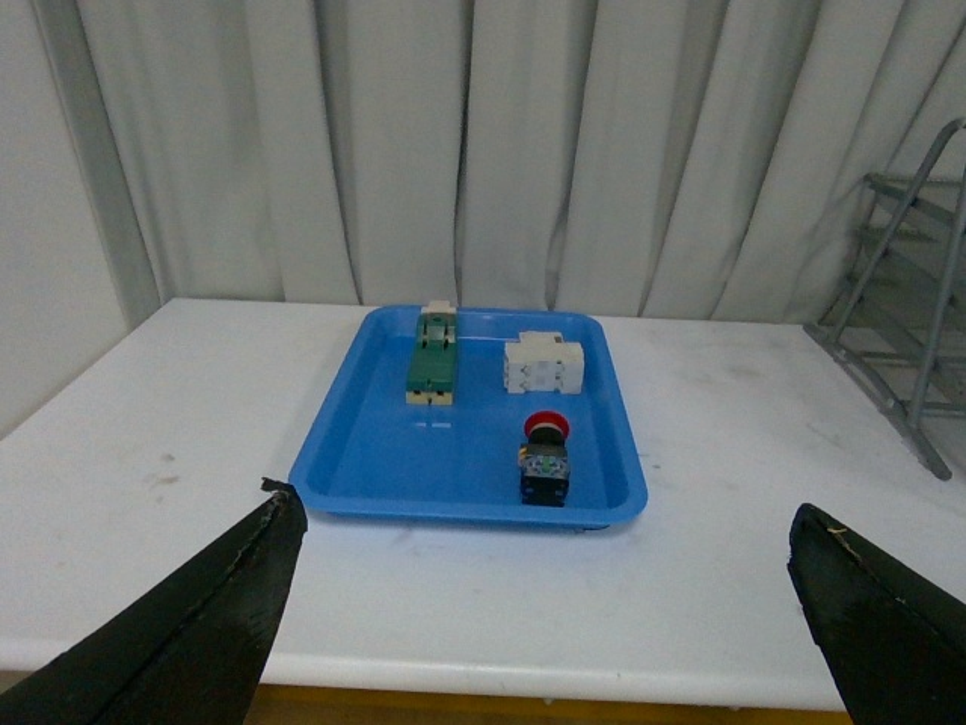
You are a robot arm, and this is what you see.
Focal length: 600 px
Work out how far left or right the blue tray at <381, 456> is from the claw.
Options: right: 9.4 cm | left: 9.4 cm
left: 9.4 cm
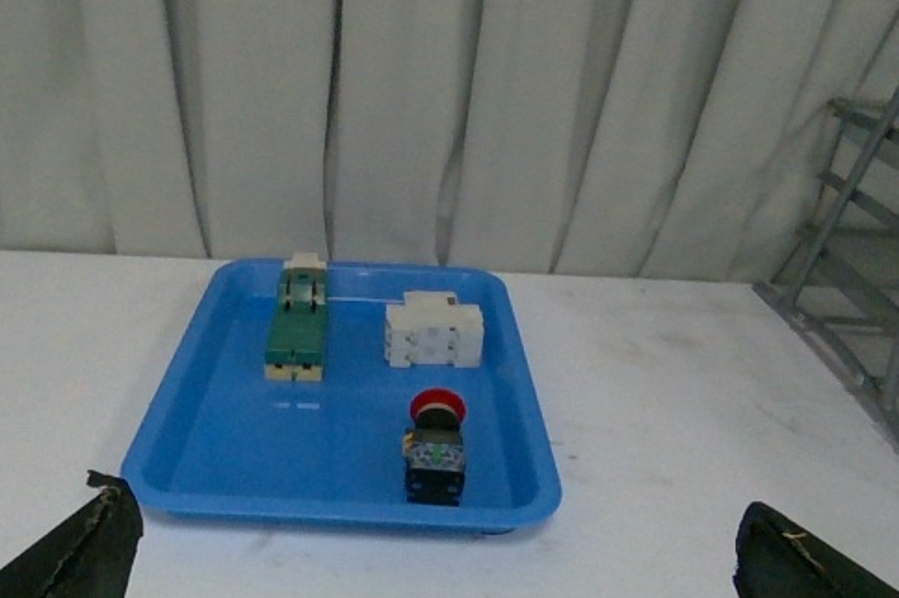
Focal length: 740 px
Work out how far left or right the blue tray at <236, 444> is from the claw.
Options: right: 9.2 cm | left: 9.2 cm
left: 9.2 cm
